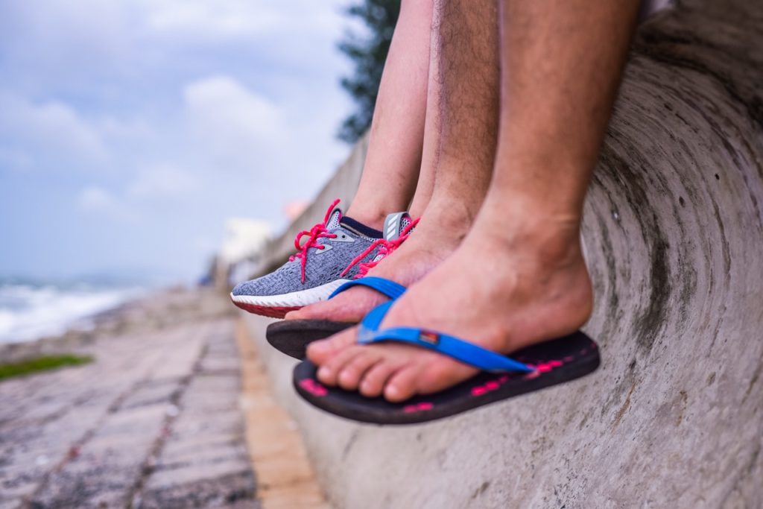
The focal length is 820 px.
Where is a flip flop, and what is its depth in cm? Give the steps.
Position in the image: (463, 393)
Endpoints: (297, 391), (600, 359)
Span in pixels = sqrt((600 - 297)^2 + (391 - 359)^2) = 305 px
True span: about 23.8 cm
Depth = focal length * true span / span in pixels = 820 * 23.8 / 305 = 64.0 cm
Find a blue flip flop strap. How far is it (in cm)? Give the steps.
Position in the image: (442, 346)
Endpoints: (363, 320), (532, 370)
Span in pixels = sqrt((532 - 363)^2 + (370 - 320)^2) = 176 px
True span: about 13.7 cm
Depth = focal length * true span / span in pixels = 820 * 13.7 / 176 = 63.8 cm
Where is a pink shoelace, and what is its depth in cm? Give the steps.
Position in the image: (313, 239)
Endpoints: (292, 261), (339, 199)
Span in pixels = sqrt((339 - 292)^2 + (261 - 199)^2) = 78 px
True span: about 8.8 cm
Depth = focal length * true span / span in pixels = 820 * 8.8 / 78 = 92.5 cm
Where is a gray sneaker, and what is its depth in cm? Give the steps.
Position in the image: (317, 264)
Endpoints: (243, 308), (406, 214)
Span in pixels = sqrt((406 - 243)^2 + (308 - 214)^2) = 188 px
True span: about 20.4 cm
Depth = focal length * true span / span in pixels = 820 * 20.4 / 188 = 89.0 cm
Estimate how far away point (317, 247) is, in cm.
92.0
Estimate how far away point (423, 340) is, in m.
0.647
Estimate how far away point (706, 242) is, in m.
0.713
